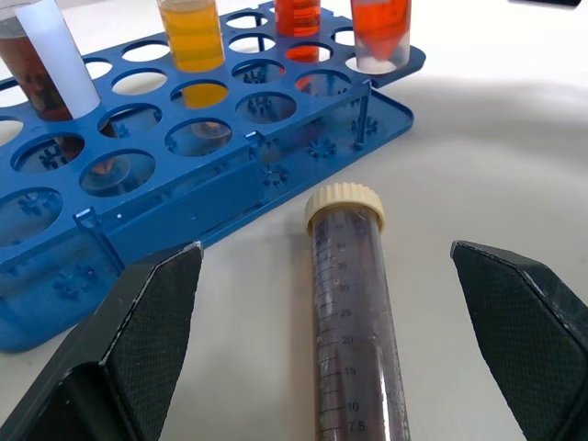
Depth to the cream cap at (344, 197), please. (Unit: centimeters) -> 15.1 cm
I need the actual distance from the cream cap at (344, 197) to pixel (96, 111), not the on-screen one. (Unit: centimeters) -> 12.5 cm
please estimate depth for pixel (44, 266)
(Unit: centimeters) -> 16.0 cm
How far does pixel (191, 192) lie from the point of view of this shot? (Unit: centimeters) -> 15.0 cm
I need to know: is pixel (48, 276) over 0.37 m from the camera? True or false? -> False
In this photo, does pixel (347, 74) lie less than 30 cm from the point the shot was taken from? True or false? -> True
